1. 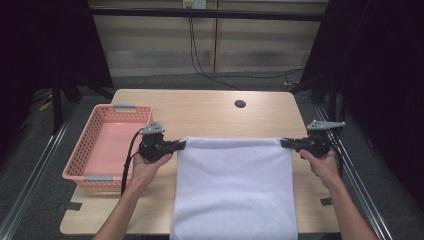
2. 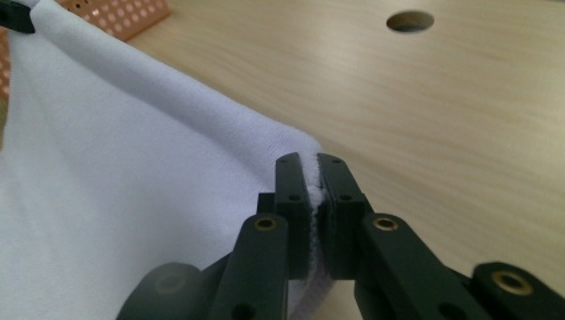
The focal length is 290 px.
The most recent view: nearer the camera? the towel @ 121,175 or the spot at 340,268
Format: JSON {"answer": "spot at 340,268"}
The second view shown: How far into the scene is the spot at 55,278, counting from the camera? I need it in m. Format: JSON {"answer_m": 0.196}
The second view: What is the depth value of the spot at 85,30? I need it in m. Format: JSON {"answer_m": 0.233}
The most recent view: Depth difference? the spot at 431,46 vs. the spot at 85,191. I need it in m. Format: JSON {"answer_m": 0.064}
